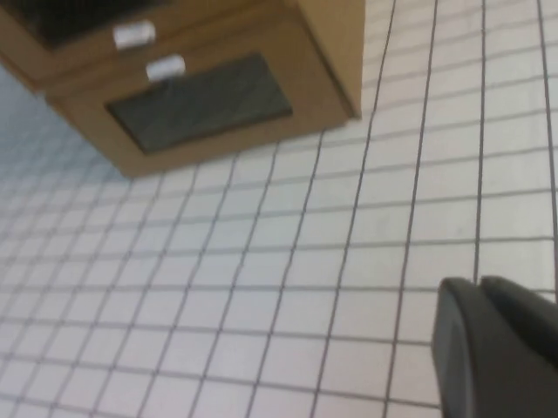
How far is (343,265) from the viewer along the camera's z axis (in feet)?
1.342

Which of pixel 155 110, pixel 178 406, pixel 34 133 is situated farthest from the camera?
pixel 34 133

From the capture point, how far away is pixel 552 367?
7.9cm

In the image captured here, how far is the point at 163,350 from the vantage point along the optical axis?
44.6 cm

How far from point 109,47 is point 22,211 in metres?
0.348

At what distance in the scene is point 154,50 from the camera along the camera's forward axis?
0.463m

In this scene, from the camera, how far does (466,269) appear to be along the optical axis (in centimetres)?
35.8

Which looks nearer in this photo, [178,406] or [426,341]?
[426,341]

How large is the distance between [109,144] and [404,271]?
35.7 cm

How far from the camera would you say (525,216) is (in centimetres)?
36.1

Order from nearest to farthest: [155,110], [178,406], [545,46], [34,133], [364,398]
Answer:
[364,398]
[178,406]
[545,46]
[155,110]
[34,133]

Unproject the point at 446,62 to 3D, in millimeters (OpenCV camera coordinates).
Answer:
(162, -142, 492)

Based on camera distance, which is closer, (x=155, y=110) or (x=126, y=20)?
(x=126, y=20)

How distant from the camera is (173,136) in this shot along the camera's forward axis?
554 mm

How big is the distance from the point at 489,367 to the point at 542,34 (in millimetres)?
463

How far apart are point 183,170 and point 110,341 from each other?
204 mm

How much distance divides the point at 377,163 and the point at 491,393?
0.398 metres

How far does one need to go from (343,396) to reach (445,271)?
0.110m

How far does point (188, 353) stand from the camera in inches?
16.99

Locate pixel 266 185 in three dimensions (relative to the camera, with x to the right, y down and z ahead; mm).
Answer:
(-5, -28, 508)

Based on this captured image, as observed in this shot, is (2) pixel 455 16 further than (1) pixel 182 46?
Yes

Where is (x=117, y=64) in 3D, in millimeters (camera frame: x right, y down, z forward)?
(-140, -137, 481)

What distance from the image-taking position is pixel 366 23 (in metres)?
0.596
